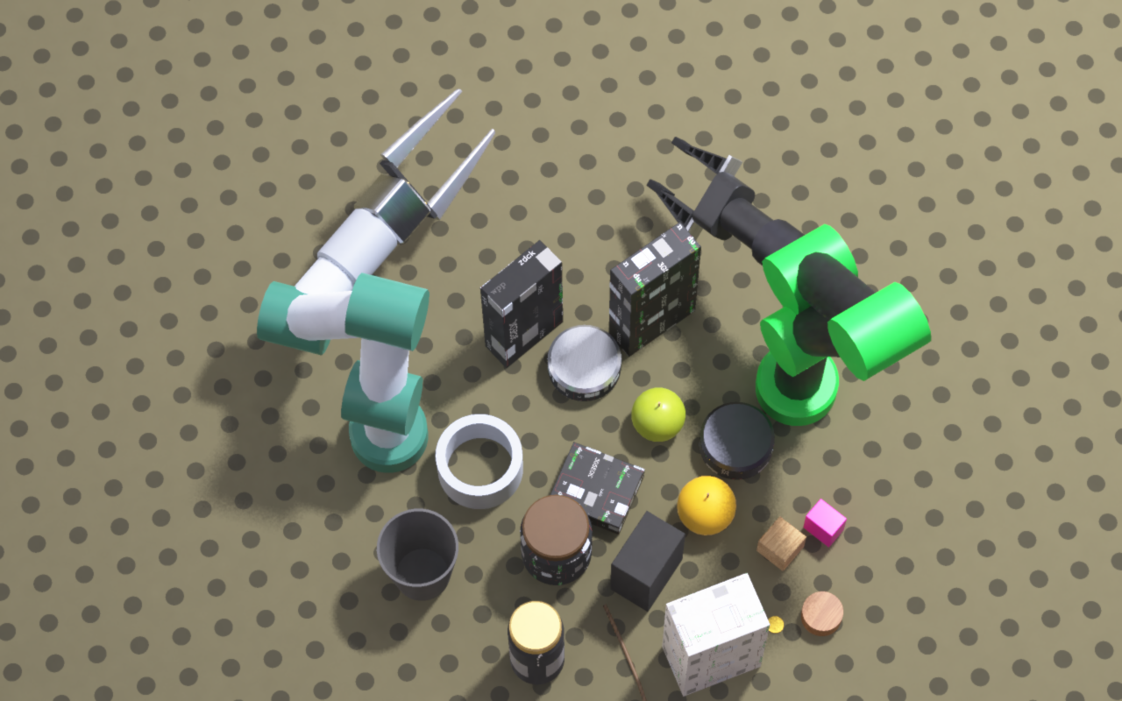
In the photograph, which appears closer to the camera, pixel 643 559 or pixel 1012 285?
pixel 643 559

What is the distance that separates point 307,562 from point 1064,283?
94.4 centimetres

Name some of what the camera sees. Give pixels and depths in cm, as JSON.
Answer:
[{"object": "coin", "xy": [776, 624], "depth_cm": 302.0}, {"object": "box", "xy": [654, 289], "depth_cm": 301.1}]

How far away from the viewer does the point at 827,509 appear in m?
3.03

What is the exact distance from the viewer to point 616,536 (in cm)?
306.3

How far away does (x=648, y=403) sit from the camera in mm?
3064

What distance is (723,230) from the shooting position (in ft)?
9.99

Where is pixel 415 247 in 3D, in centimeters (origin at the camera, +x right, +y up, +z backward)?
(-17.3, 12.2, -320.1)

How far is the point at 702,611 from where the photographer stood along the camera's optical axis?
285.8 cm

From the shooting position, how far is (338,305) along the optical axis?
2.93 metres

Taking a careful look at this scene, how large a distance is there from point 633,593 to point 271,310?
0.51 metres

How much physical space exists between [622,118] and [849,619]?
67.6 cm

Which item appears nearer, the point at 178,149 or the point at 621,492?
the point at 621,492

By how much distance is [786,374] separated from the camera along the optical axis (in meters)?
3.03

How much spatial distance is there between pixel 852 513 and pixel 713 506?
0.563 feet

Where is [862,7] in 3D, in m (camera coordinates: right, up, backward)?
(0.370, 0.422, -3.318)

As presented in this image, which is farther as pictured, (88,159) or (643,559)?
(88,159)

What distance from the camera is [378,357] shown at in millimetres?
2908
